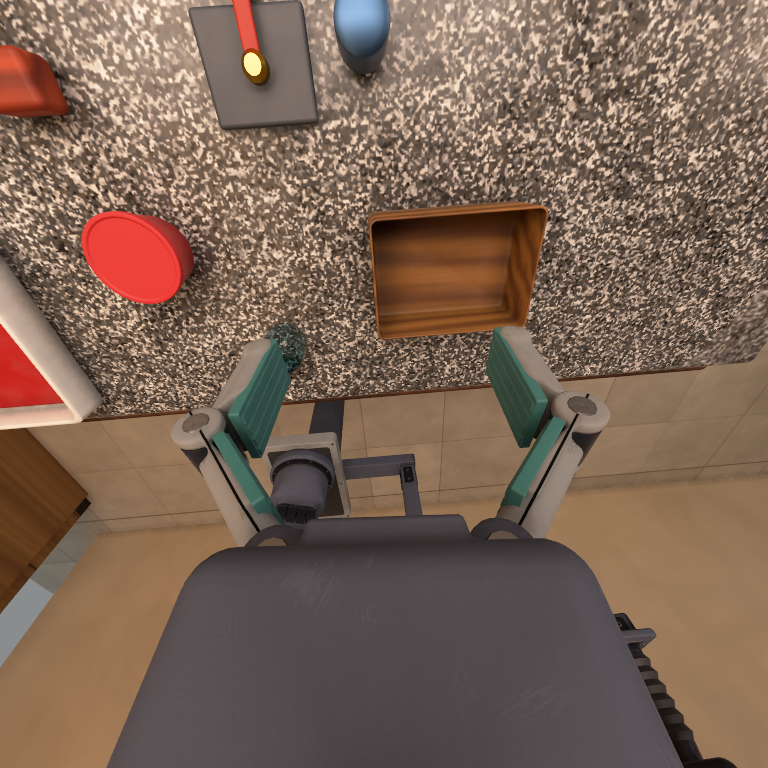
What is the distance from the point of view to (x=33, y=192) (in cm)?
41.2

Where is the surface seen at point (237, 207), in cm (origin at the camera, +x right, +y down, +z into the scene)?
(-20.4, -24.6, 43.4)

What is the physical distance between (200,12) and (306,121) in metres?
0.130

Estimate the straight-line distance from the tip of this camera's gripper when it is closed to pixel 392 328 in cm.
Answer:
35.9

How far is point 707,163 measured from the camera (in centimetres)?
43.7

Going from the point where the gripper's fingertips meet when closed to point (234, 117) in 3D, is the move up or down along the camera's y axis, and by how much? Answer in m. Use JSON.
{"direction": "up", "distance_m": 0.307}

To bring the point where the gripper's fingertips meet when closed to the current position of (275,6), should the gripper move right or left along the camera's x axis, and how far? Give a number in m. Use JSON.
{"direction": "left", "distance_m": 0.114}

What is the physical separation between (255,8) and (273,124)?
9.3 cm

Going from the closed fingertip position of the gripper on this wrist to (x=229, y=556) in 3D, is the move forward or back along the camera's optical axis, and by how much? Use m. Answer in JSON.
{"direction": "back", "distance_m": 0.082}

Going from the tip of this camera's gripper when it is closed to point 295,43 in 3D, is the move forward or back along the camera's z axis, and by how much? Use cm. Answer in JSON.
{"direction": "forward", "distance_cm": 20.4}

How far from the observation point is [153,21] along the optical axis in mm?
335

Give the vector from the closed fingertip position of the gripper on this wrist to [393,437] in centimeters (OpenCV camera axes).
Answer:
(6.0, 35.2, 184.8)

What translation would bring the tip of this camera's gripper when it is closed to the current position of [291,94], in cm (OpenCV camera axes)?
(-10.9, -32.6, 22.7)

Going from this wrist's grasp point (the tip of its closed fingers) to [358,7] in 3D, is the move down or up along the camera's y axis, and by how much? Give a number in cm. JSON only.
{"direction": "up", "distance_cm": 34.7}

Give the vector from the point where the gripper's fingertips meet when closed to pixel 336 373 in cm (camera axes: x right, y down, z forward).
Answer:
(-9.2, -0.9, 45.9)

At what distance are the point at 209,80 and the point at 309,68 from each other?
114 mm

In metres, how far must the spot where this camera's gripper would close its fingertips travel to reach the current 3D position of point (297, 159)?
0.409

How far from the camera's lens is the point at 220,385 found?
595mm

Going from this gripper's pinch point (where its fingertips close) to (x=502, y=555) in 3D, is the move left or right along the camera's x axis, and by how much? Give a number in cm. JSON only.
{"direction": "right", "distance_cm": 1.9}

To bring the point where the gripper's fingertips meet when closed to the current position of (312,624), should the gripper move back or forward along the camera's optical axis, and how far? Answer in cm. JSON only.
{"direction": "back", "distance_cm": 9.1}
